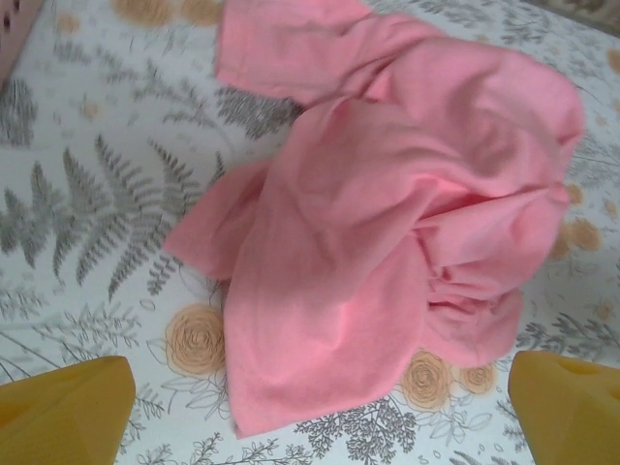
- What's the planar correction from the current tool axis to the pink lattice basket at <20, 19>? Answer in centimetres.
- left: 17.9 centimetres, then up: 8.9 centimetres
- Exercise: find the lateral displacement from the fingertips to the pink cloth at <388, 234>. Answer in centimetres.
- right: 3.8 centimetres
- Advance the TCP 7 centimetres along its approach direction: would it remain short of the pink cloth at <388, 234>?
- yes
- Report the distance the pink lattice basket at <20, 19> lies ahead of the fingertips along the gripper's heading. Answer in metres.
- 0.190 metres
